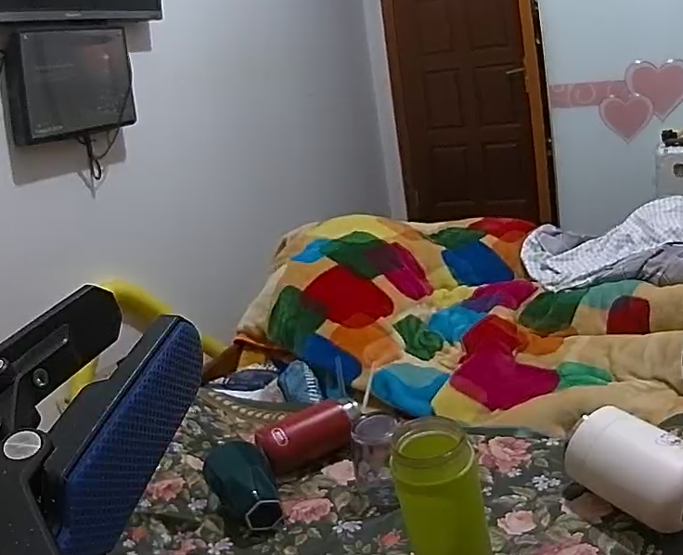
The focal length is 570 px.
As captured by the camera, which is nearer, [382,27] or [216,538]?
[216,538]

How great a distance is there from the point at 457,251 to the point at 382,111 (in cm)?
199.7

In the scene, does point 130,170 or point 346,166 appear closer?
point 130,170

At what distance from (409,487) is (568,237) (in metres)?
1.008

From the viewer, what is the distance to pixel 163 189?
1.764m

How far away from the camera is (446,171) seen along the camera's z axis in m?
3.041

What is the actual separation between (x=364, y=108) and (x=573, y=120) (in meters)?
1.214

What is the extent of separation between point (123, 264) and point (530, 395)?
49.01 inches

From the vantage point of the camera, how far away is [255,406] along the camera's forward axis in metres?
0.979

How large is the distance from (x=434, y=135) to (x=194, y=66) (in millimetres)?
1554

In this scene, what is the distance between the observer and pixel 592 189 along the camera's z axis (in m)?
2.165

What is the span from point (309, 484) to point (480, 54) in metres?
2.608

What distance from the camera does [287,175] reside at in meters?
2.365

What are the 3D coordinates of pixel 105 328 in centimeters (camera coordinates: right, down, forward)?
(-6.8, 1.7, 15.5)

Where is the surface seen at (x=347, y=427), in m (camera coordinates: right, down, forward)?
(0.003, 0.173, 0.649)

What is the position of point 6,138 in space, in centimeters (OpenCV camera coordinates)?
(-86.3, -29.7, 124.8)

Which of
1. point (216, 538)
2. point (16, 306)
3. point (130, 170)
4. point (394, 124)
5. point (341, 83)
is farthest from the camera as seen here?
point (394, 124)

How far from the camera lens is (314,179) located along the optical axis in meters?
2.558

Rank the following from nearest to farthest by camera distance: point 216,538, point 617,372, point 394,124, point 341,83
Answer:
1. point 216,538
2. point 617,372
3. point 341,83
4. point 394,124

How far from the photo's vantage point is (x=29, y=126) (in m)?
1.232

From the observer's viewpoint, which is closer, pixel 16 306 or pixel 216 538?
pixel 216 538

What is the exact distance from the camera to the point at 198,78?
1.854 m

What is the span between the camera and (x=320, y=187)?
261.4 cm
